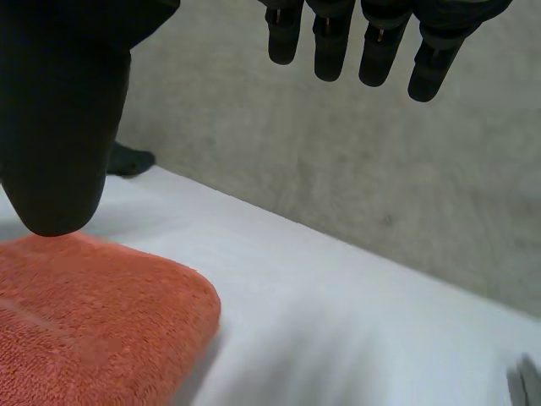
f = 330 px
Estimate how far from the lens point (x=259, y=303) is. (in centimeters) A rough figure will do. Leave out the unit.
36
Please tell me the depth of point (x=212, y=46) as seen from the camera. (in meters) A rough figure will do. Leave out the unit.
0.72
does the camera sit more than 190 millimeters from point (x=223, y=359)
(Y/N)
Y.
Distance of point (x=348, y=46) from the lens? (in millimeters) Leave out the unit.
597
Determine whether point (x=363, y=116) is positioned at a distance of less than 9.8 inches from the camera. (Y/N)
N.
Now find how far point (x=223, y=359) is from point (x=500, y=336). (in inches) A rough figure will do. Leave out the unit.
15
